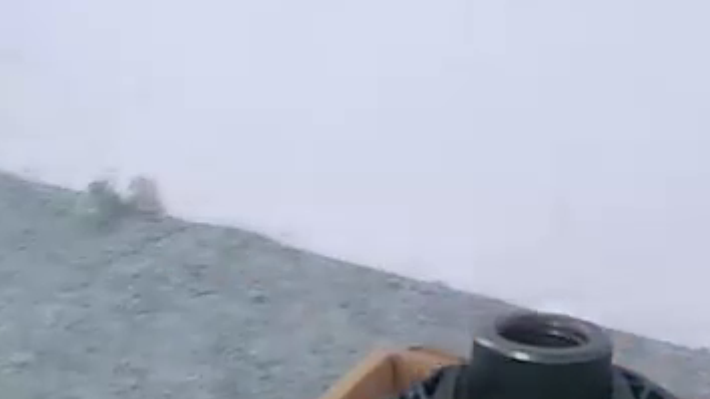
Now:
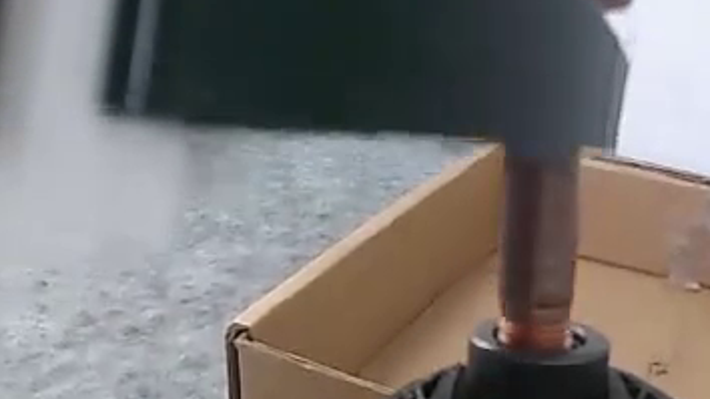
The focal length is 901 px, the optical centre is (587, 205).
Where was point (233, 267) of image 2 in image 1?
out of view
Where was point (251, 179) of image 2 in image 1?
[102, 381]
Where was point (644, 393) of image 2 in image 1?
on the gripper
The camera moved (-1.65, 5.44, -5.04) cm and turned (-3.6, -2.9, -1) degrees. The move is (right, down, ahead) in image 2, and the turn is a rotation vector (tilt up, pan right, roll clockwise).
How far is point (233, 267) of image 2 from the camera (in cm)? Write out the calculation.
Same point in image 1: out of view, so can't triangulate
Depth by eye ≈ 33.3 cm
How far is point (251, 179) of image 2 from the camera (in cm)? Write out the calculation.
Same point in image 1: (102, 381)
Lens distortion: small
Corrected for the turn = (102, 381) rotated by (3.6, 2.9, 1) degrees = (161, 311)
Parallax in y = 311 - 179 = 132 px
Pixels from centre = 311 - 205 = 106 px
Depth = (focal length · move down - pixels from centre · move ahead) / parallax = (901 · 5.44 - 106 · (-5.04)) / 132 = (4901.44 - (-534.24)) / 132 = 5435.68 / 132 = 41.2 cm
